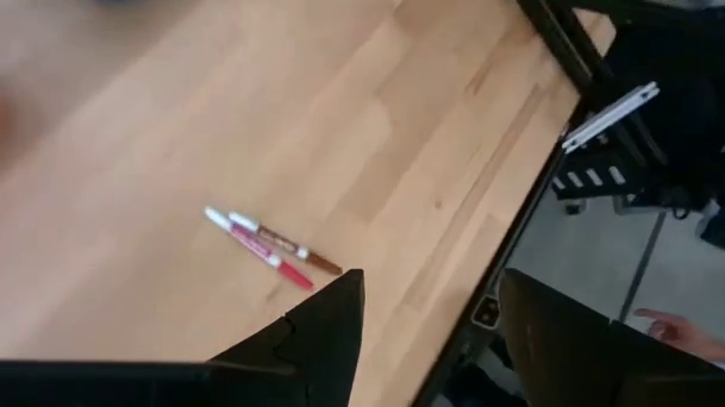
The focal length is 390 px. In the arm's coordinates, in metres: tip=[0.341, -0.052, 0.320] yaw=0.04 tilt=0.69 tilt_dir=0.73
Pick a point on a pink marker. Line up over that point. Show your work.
Pink marker: at (233, 227)
Spot straight below the gripper: (221, 257)
Error right in the picture ≈ 0.010 m
Error up in the picture ≈ 0.030 m
Picture right, in the arm's axes = (cos(yaw), sin(yaw)) = (cos(0.04), sin(0.04)) = (0.999, 0.040)
Picture up, in the arm's axes = (-sin(yaw), cos(yaw)) = (-0.040, 0.999)
Move = error right × picture right + error up × picture up = 0.010 × (0.999, 0.040) + 0.030 × (-0.040, 0.999) = (0.009, 0.030) m
Target = tip + move = (0.341, -0.052) + (0.009, 0.030) = (0.350, -0.022) m
Distance to move = √(0.009² + 0.030²) = 0.031 m
Lined up before moving (within 0.02 m)? 0.031 ≥ 0.02, so no
